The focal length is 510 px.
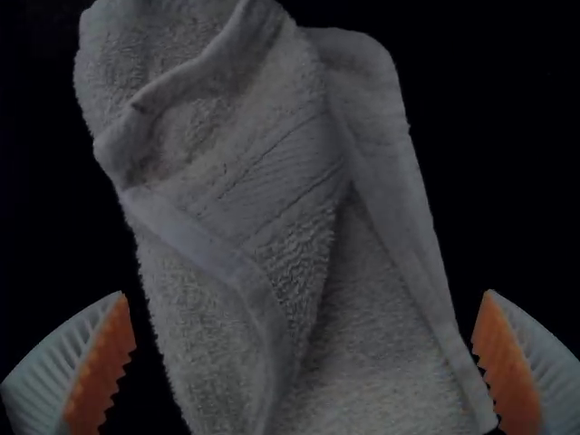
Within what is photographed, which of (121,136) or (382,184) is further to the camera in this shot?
(382,184)

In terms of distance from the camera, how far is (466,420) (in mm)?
157

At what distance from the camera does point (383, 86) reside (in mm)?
215

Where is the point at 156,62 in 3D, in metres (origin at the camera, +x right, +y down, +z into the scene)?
(-0.051, -0.060, 0.168)

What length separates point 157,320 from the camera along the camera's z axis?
6.55 inches

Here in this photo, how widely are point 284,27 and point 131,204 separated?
8.4 centimetres

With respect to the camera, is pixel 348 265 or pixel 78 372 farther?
pixel 348 265

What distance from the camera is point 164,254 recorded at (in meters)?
0.16

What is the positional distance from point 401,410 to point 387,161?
0.11 metres

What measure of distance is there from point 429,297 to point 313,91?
0.273 ft

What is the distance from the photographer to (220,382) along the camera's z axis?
15.9cm

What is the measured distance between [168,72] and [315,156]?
57 mm

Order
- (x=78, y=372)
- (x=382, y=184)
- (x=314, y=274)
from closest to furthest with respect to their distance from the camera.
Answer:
(x=78, y=372)
(x=314, y=274)
(x=382, y=184)

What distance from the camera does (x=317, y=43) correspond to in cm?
20.4

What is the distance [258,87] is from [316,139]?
0.03 metres

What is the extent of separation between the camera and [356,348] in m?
0.16

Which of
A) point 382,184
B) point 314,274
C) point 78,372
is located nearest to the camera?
point 78,372

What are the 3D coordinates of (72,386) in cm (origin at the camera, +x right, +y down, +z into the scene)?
(-4.7, 3.3, 9.0)

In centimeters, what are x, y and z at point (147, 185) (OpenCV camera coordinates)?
(-4.9, -1.4, 15.8)

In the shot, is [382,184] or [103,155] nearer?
[103,155]

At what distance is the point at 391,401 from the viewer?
0.15 metres

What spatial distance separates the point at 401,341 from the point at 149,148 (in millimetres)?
107

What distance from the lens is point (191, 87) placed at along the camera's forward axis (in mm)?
160
